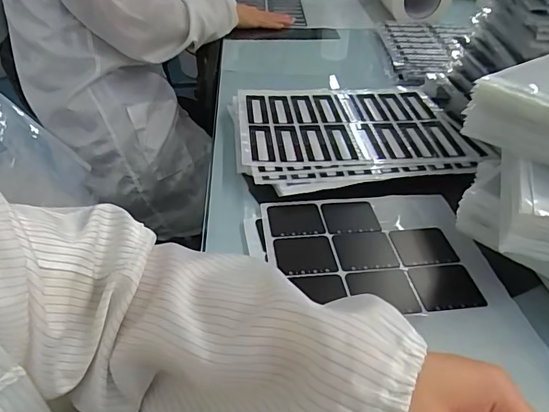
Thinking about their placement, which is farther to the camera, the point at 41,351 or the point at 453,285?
the point at 453,285

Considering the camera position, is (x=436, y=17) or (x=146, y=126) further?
(x=436, y=17)

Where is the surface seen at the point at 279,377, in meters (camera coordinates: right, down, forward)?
(0.003, 0.095, 0.247)

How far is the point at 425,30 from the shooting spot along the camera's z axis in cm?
88.1

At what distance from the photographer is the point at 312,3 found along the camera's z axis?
116.9cm

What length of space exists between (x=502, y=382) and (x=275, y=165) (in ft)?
1.10

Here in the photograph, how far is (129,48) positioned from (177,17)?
0.354ft

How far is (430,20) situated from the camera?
3.186 ft

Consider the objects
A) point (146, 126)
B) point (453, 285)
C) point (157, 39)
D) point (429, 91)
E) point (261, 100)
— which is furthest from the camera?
point (146, 126)

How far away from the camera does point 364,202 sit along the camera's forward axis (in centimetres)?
49.1

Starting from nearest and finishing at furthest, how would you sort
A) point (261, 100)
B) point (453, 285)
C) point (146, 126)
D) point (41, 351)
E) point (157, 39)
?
point (41, 351) < point (453, 285) < point (261, 100) < point (157, 39) < point (146, 126)

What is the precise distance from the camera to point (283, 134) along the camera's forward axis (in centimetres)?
55.9

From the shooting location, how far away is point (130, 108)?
0.86 m

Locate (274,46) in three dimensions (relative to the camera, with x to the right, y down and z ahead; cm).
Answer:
(-0.1, -34.7, 96.6)

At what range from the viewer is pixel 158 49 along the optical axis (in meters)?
0.77

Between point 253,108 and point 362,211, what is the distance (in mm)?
237

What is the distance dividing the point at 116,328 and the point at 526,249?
0.947 feet

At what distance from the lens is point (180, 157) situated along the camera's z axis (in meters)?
0.89

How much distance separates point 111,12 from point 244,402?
2.357 feet

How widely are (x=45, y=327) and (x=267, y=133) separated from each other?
35.1 cm

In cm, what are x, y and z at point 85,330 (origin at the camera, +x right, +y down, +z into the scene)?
(-13.4, 8.9, 31.6)

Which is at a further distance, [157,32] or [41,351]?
[157,32]

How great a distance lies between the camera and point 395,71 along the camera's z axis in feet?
2.48
